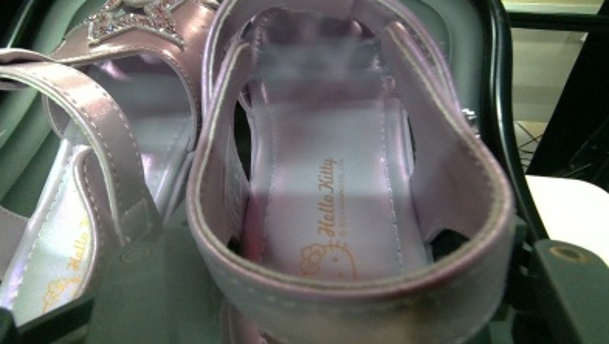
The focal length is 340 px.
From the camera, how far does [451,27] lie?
192mm

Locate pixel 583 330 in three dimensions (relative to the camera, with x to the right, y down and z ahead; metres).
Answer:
(0.041, 0.024, 0.051)

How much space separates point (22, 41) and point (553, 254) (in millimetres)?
257

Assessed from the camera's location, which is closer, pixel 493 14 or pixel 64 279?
pixel 64 279

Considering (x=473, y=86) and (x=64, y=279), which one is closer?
(x=64, y=279)

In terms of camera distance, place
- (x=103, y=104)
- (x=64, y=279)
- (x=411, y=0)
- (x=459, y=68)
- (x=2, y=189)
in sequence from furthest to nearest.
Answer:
(x=411, y=0) → (x=459, y=68) → (x=2, y=189) → (x=64, y=279) → (x=103, y=104)

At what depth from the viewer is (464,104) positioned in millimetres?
167

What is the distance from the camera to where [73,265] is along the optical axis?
0.366ft

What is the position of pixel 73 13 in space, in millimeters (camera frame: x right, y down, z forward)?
(-143, -99, 204)

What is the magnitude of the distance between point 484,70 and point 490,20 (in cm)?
3.4

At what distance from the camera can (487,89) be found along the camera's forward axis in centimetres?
16.4

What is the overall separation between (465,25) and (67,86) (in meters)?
0.20

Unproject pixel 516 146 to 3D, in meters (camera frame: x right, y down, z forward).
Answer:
(0.092, -0.011, 0.148)

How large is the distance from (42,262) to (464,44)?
21.5 cm

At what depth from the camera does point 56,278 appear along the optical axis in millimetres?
110

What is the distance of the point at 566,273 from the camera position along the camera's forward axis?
6.1cm

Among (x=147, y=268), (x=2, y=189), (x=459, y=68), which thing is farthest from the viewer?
(x=459, y=68)

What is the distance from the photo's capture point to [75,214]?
120 millimetres

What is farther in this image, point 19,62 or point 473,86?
point 473,86

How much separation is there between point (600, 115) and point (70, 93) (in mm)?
1040

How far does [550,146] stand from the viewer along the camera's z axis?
0.95 metres

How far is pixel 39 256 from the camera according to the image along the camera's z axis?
11.3cm

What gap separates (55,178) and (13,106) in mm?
78
